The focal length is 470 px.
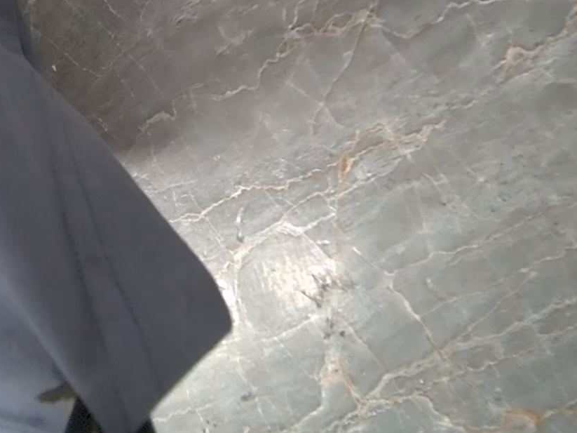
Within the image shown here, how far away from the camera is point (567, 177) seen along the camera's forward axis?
22.5 cm

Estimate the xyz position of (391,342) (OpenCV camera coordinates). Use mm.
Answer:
(37, 46, 230)

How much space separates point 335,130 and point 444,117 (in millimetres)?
40

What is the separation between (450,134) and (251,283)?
3.71 inches

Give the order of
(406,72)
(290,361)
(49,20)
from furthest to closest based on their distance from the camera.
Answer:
(290,361)
(406,72)
(49,20)

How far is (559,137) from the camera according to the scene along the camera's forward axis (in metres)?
0.220

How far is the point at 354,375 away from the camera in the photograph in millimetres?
231

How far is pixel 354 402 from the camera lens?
9.21 inches

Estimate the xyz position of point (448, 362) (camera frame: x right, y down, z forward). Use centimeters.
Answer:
(5.8, 5.3, 23.7)

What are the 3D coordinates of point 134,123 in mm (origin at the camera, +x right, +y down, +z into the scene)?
(-61, -34, 183)

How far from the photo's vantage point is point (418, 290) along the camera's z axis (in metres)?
0.226

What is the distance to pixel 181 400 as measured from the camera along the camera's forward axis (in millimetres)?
219

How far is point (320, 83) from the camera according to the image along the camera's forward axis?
0.642ft

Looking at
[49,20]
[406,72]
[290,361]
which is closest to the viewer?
[49,20]

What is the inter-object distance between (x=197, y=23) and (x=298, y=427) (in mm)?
166

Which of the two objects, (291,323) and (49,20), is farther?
(291,323)

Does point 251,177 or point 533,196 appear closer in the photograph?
point 251,177

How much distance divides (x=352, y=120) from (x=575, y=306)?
109 millimetres

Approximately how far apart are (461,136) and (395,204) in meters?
0.034

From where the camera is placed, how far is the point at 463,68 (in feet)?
0.676

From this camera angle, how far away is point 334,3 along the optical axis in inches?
7.43

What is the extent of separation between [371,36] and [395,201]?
6.2 cm

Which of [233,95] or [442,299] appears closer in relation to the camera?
[233,95]
